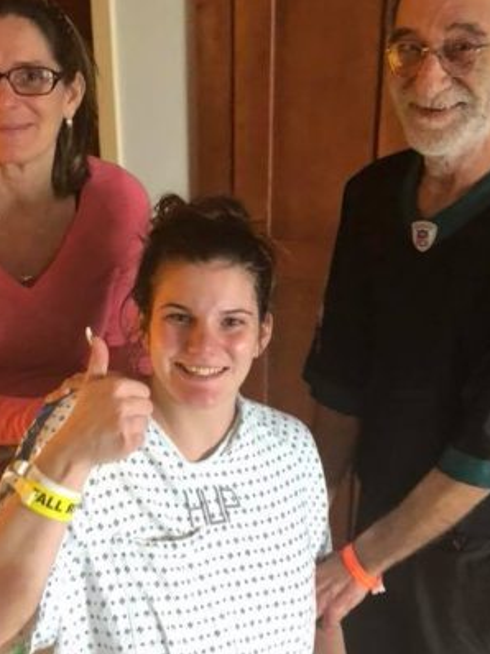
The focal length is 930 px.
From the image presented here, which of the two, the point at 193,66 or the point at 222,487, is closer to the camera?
the point at 222,487

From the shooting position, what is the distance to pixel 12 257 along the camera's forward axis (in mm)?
1410

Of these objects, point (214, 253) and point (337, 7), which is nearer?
point (214, 253)

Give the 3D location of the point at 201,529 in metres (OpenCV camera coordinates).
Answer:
(-0.06, 0.26, 1.16)

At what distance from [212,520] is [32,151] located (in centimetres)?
60

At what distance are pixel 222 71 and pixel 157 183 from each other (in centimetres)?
31

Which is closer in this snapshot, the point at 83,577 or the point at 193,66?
the point at 83,577

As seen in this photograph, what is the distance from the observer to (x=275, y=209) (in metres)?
2.20

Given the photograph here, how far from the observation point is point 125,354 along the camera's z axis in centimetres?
146

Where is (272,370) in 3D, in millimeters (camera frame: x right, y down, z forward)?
(67, 109, 2297)

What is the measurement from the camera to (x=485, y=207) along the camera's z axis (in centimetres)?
132

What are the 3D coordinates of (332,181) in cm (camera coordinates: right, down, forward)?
(20, -33, 214)

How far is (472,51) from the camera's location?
129cm

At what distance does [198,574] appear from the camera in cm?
114

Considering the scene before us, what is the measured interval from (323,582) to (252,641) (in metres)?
0.21

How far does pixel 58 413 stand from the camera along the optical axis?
3.35 feet

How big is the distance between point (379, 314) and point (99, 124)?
1.03m

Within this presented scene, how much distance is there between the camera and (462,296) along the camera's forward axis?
1319mm

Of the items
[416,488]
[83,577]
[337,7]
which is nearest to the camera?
[83,577]

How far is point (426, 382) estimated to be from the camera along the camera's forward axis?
137 cm

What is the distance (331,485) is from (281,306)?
78 cm

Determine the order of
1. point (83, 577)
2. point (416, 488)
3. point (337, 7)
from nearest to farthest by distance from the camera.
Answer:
1. point (83, 577)
2. point (416, 488)
3. point (337, 7)
